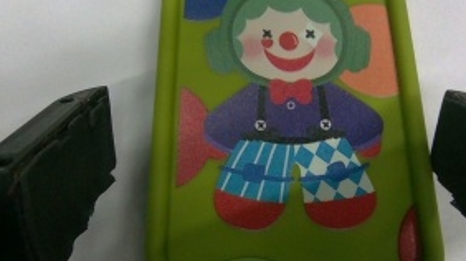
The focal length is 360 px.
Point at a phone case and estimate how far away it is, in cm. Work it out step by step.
Pixel: (294, 204)
Edges: (157, 92), (418, 92)
Size in the image = 418 − 157 = 261 px
Real size ≈ 7.4 cm
Distance from the camera = focal length × real size ÷ size in the image = 360 × 7.4 ÷ 261 = 10.2 cm
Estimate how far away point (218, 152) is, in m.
0.097
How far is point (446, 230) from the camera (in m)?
0.102
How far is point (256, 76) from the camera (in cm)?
10.4
